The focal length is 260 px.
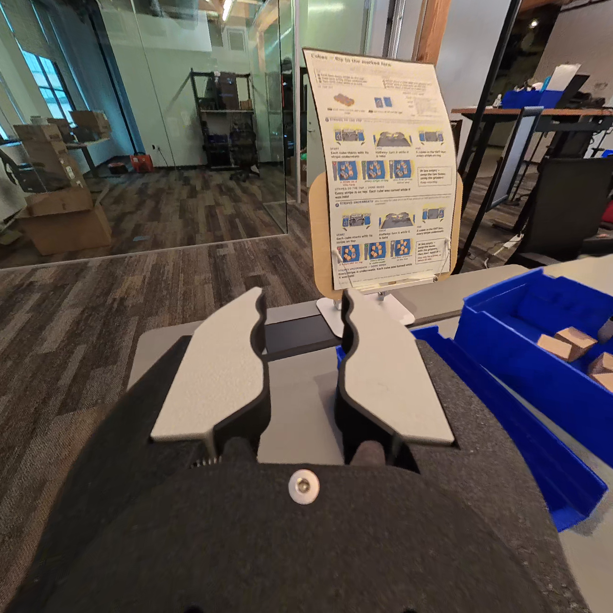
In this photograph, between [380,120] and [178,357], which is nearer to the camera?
[178,357]

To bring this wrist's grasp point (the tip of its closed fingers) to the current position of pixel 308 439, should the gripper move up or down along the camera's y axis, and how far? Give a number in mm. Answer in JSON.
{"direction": "down", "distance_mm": 223}

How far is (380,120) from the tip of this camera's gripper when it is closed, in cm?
49.2

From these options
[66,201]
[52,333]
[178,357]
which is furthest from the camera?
[66,201]

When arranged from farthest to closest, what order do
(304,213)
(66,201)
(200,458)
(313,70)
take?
(304,213) > (66,201) > (313,70) > (200,458)

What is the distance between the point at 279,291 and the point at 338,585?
2.021 metres

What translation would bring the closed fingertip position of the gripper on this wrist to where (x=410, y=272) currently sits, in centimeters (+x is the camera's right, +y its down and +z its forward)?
(22.2, -6.4, 40.3)

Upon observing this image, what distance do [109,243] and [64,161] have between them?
7.512 feet

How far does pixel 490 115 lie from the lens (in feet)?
6.764

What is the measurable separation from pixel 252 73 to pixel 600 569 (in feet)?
19.635

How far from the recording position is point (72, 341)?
1.585 meters

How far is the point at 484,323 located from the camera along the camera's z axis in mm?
395

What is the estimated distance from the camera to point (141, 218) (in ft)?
11.229

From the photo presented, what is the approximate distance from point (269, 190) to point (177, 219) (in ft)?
5.924

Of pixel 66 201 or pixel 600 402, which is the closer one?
pixel 600 402

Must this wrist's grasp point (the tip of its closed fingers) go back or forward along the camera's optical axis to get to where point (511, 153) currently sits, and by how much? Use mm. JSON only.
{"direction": "forward", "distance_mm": 728}

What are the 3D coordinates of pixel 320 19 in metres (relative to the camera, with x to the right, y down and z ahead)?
(0.172, -3.647, 3.266)

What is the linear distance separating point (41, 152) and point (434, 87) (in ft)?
17.217

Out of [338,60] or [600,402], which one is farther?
[338,60]

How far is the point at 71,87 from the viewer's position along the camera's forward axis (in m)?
4.662

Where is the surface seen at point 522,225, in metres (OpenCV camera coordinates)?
(2.453, -0.924, 2.926)

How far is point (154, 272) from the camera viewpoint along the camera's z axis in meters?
2.277

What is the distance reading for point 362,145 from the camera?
1.527ft

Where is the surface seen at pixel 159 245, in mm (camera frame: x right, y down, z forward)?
(-1563, -642, 2728)

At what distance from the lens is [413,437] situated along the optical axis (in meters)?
0.062

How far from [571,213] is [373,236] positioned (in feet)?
4.773

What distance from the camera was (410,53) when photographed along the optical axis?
366.1 centimetres
